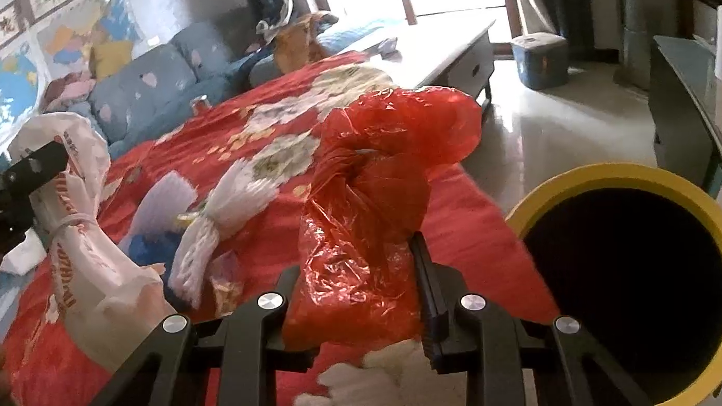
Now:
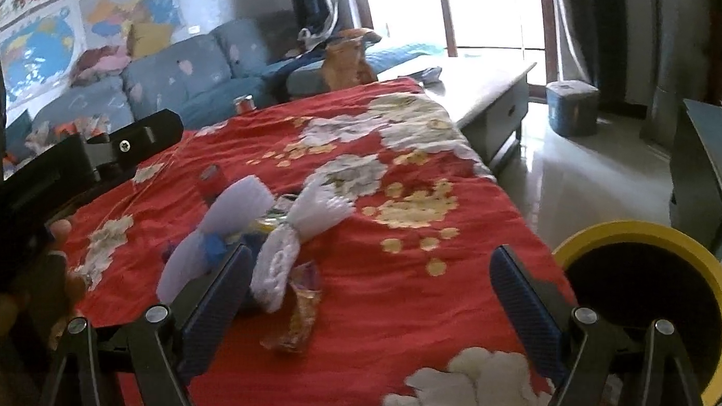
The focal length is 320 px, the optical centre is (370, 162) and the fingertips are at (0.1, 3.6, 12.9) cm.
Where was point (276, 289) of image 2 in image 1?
[186, 284]
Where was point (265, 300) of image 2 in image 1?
[187, 297]
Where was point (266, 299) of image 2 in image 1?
[187, 295]
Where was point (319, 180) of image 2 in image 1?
[238, 166]
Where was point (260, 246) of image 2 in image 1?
[179, 242]
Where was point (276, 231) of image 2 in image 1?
[192, 225]
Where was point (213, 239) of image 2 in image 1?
[137, 241]
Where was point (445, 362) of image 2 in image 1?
[361, 356]
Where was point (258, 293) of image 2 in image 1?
[177, 290]
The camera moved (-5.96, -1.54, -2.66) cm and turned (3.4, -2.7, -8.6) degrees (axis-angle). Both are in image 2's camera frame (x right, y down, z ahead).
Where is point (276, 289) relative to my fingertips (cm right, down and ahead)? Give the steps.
In image 1: (186, 284)
Lens distortion: too large to triangulate
Depth ≈ 20.5 cm
Right of the camera ≈ -6.6 cm
Down from the camera ≈ 8.9 cm
From the fingertips = (right, down, depth) - fingertips = (-6.6, 8.9, 20.5) - (0.1, 3.6, 12.9) = (-6.7, 5.3, 7.6) cm
Between the fingers? no
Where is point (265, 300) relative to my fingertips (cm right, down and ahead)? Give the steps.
In image 1: (187, 297)
Lens distortion: too large to triangulate
Depth ≈ 21.3 cm
Right of the camera ≈ -7.8 cm
Down from the camera ≈ 10.3 cm
From the fingertips = (right, down, depth) - fingertips = (-7.8, 10.3, 21.3) - (0.1, 3.6, 12.9) = (-7.9, 6.7, 8.4) cm
Between the fingers? no
